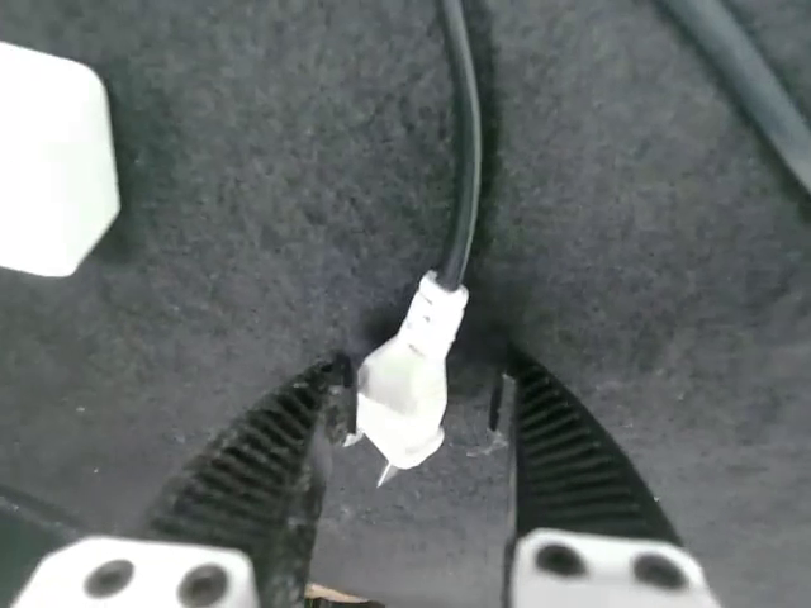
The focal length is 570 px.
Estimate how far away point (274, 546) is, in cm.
8.2
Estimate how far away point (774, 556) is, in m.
0.170
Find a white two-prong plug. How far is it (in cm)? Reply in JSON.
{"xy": [406, 386], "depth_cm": 11.9}
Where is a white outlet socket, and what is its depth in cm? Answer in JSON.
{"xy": [51, 157], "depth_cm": 8.7}
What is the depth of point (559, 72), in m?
0.084
